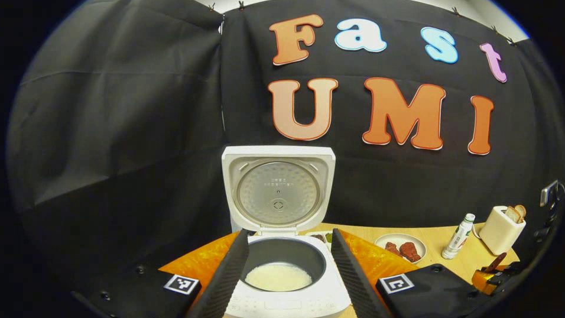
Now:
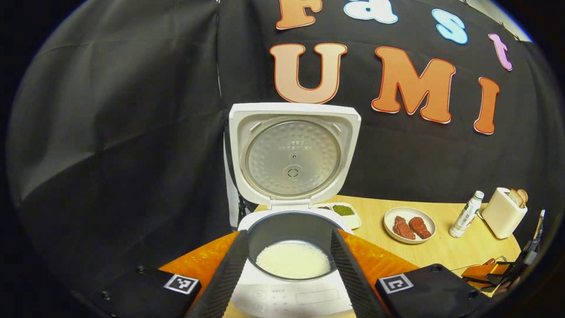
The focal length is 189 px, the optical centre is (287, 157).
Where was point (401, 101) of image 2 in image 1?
[391, 132]
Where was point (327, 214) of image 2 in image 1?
[311, 241]
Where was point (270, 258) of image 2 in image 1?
[258, 276]
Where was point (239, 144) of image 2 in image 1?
[231, 180]
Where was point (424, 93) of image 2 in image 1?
[413, 121]
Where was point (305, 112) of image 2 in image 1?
[285, 155]
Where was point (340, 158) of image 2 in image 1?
[319, 193]
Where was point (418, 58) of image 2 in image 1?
[407, 85]
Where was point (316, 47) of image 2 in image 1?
[309, 83]
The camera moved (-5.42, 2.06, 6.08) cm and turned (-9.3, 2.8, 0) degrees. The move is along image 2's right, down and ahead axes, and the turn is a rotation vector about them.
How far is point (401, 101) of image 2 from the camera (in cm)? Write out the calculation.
Same point in image 1: (391, 132)
Lens distortion: too large to triangulate
Depth by eye ~ 60.4 cm
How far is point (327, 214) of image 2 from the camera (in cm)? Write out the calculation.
Same point in image 1: (311, 241)
Lens distortion: too large to triangulate
Depth by eye ~ 39.7 cm
